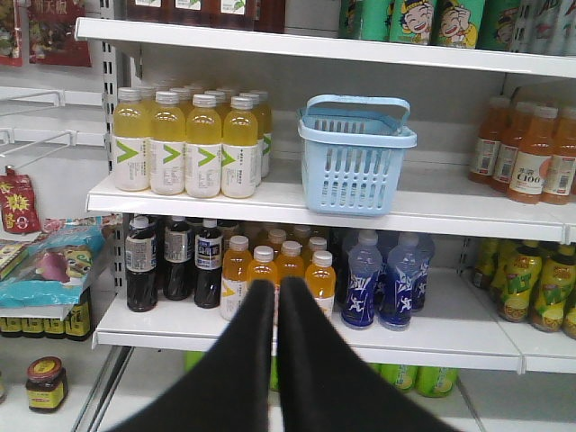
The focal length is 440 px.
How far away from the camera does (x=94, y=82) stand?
107.4 cm

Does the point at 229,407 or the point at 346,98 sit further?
the point at 346,98

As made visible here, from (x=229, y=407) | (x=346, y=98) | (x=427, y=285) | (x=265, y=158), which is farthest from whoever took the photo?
(x=427, y=285)

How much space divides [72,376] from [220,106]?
78.6cm

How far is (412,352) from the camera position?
0.928 meters

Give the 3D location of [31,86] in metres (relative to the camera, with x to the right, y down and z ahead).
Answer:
(-0.577, -0.265, 1.060)

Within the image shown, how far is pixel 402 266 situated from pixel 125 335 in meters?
0.589

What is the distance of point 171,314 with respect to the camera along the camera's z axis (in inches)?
38.46

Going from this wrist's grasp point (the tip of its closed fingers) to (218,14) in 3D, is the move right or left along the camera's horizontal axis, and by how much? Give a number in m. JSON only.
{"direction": "left", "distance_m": 0.099}

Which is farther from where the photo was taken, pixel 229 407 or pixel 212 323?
pixel 212 323

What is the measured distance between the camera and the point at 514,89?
1103 mm

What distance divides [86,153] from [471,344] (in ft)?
3.290

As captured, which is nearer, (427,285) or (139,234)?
(139,234)

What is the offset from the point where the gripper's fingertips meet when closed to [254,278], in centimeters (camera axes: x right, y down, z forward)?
(-4.5, 12.9, 76.9)

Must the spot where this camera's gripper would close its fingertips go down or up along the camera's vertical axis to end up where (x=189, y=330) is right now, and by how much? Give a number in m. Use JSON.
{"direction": "down", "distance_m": 0.244}

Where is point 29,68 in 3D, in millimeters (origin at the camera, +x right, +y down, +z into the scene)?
(-573, -302, 1040)

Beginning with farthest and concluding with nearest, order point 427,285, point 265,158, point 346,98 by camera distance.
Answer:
point 427,285, point 265,158, point 346,98

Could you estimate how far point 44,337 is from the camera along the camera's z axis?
1.245 m

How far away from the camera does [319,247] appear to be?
0.940m

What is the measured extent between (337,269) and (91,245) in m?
0.578

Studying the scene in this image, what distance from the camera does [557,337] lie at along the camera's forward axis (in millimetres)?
996

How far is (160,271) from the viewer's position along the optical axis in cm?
102.3

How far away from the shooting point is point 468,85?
1091mm

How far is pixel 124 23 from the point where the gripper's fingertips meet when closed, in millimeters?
693

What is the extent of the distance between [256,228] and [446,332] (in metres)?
0.481

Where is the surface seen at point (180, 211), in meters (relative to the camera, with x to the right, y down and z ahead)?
(-0.176, 0.024, 0.815)

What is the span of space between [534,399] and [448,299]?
0.359 meters
